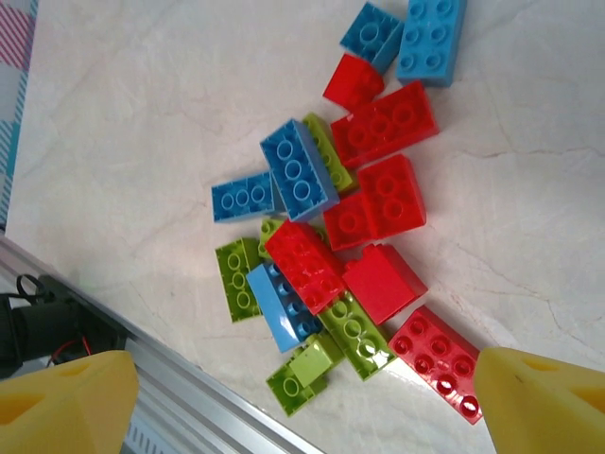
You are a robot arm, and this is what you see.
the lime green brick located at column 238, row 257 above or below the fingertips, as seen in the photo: Above
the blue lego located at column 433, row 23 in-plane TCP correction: Right: 3.2 in; up: 3.4 in
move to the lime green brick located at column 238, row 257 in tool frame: Left: 2.0 in; down: 3.2 in; forward: 7.5 in
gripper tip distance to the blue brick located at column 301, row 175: 6.7 in
